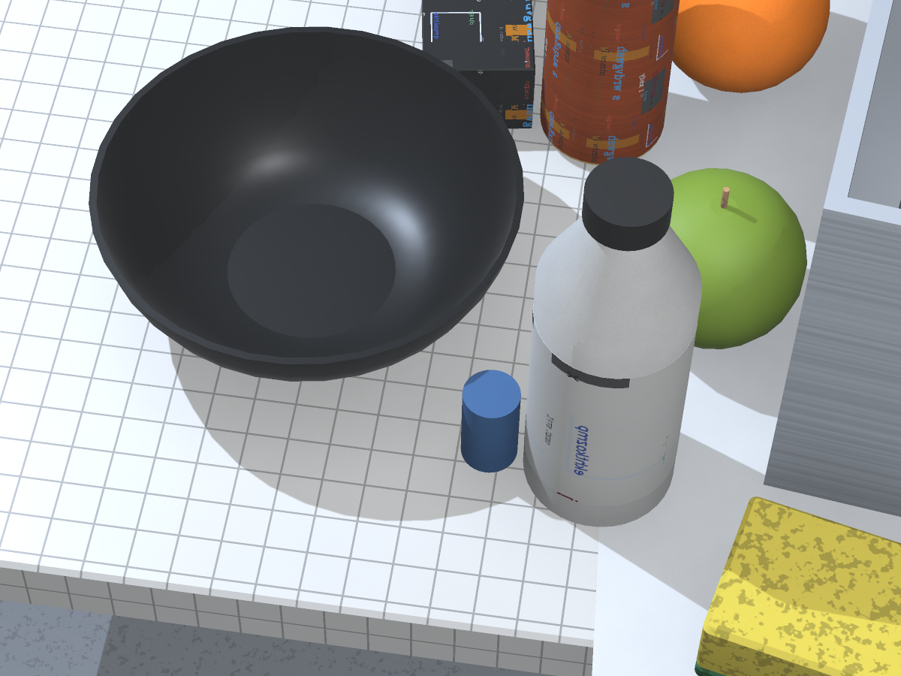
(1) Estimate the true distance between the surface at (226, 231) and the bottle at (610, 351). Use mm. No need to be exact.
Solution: 229
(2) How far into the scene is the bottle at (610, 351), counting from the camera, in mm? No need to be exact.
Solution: 836
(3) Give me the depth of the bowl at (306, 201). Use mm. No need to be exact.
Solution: 1015
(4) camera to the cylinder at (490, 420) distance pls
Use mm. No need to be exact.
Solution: 914
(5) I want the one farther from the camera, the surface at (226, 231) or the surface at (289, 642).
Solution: surface at (289, 642)
